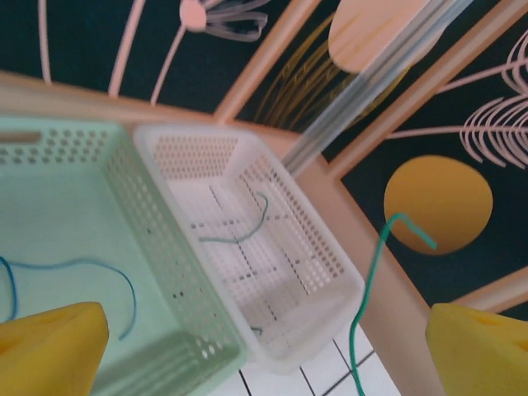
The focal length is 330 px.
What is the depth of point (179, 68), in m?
0.43
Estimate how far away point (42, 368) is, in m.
0.07
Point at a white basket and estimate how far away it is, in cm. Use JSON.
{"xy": [294, 285], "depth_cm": 56.1}
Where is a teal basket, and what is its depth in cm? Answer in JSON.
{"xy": [79, 195], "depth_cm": 41.9}
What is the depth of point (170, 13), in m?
0.36
